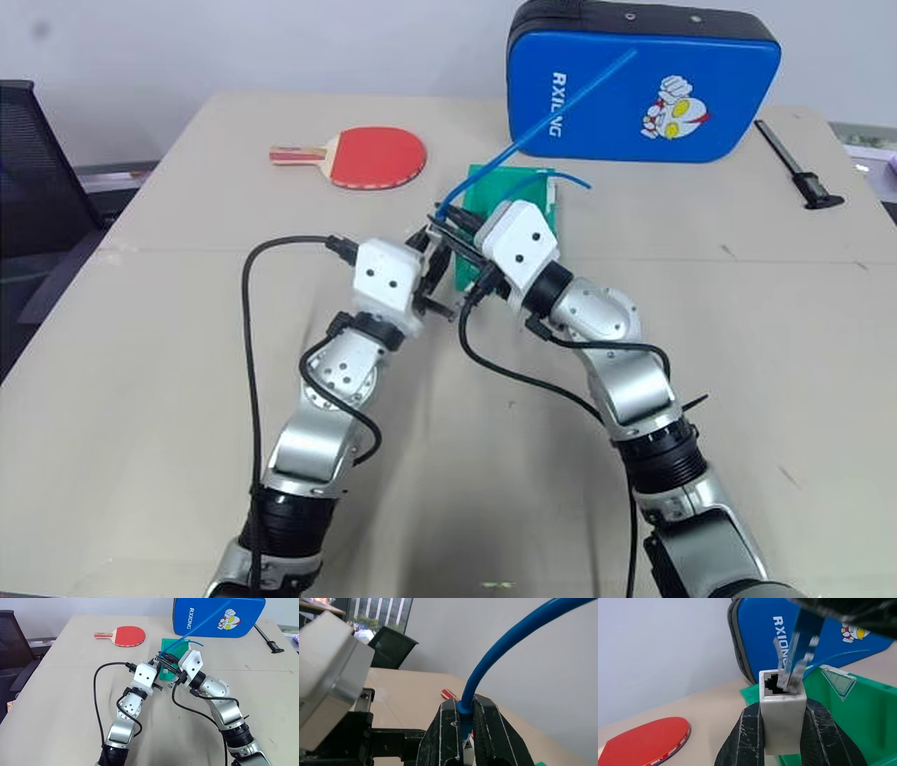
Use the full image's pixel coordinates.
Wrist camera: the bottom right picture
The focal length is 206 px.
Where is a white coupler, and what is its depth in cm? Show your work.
Pixel: (782, 713)
Endpoints: (761, 713), (804, 711)
Size in the image = sqrt((804 - 761)^2 + (713 - 711)^2) = 43 px
True size: about 1.6 cm
Distance from the camera = focal length * true size / size in the image = 206 * 1.6 / 43 = 7.7 cm
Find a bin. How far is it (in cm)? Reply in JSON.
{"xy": [885, 725], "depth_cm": 19.1}
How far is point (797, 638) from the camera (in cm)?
6.3
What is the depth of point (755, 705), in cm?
8.4
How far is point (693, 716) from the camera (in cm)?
45.0
